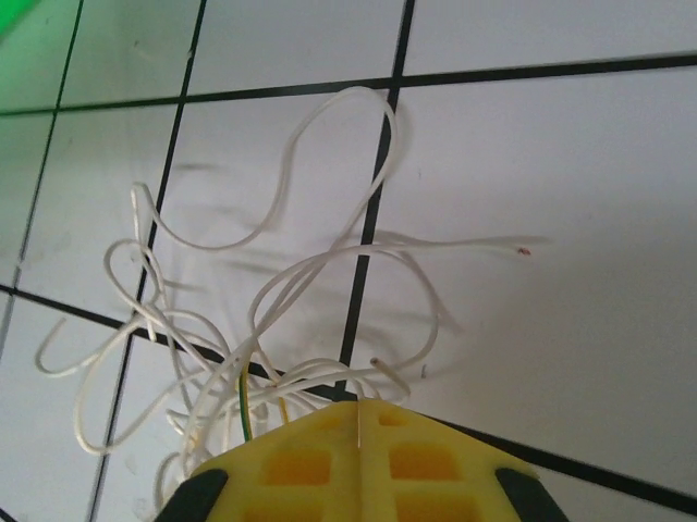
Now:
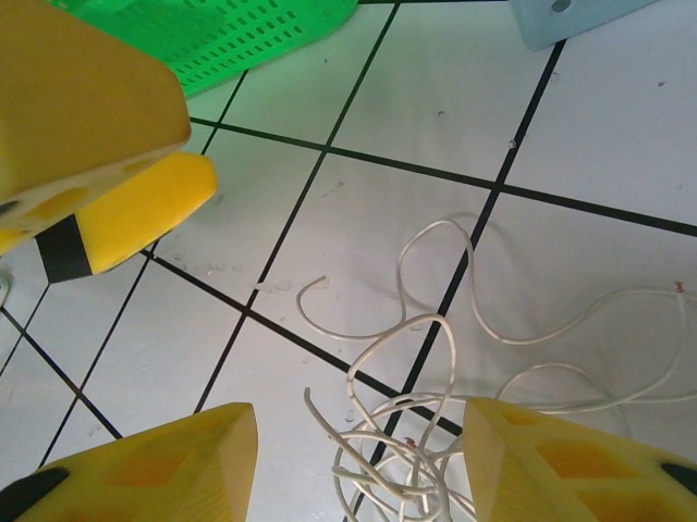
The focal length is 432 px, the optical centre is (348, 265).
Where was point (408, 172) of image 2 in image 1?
[118, 110]
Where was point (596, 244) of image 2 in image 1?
[255, 127]
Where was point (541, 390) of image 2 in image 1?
[227, 281]
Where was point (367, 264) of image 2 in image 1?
[96, 211]
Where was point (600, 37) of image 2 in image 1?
out of view
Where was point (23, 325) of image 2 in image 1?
out of view
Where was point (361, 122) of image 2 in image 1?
[79, 74]
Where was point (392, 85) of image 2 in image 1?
[99, 28]
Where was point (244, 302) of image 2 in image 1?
[11, 284]
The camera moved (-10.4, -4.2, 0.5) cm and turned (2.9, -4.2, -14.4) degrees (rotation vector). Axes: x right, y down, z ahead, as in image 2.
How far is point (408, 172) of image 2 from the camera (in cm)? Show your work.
Same point in image 1: (118, 110)
Lens distortion: small
Corrected for the turn = (118, 110) rotated by (-2.9, 4.2, 14.4) degrees = (201, 93)
Parallax in x = 201 - 408 = -207 px
Pixels from centre = 201 - 348 = -147 px
Depth = (focal length * move right - pixels from centre * move ahead) / parallax = (432 * (-10.4) - (-147) * 0.5) / (-207) = (-4492.8 - (-73.5)) / (-207) = -4419.3 / (-207) = 21.3 cm
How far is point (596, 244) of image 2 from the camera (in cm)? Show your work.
Same point in image 1: (255, 127)
Lens distortion: small
Corrected for the turn = (255, 127) rotated by (-2.9, 4.2, 14.4) degrees = (322, 137)
Parallax in x = 322 - 596 = -274 px
Pixels from centre = 322 - 348 = -26 px
Depth = (focal length * move right - pixels from centre * move ahead) / parallax = (432 * (-10.4) - (-26) * 0.5) / (-274) = (-4492.8 - (-13)) / (-274) = -4479.8 / (-274) = 16.3 cm
